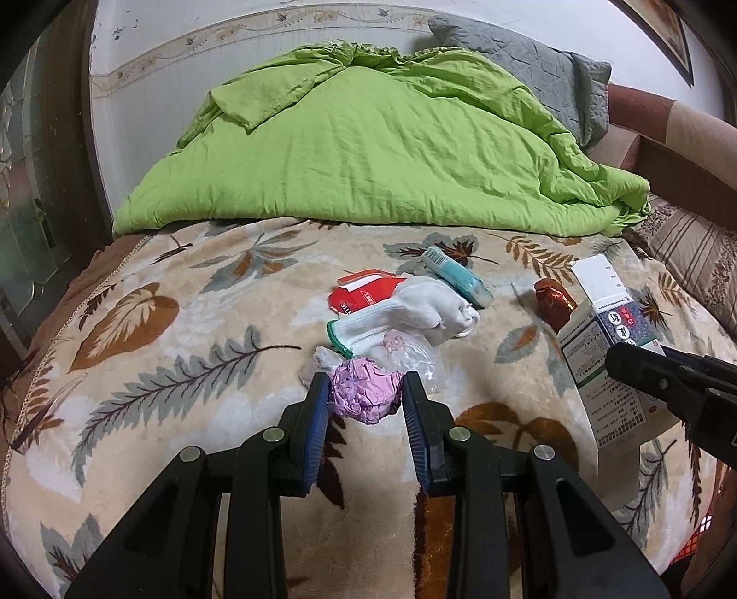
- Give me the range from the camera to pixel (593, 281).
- about 13.2 cm
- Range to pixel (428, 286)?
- about 19.9 cm
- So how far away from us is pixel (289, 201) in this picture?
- about 42.3 cm
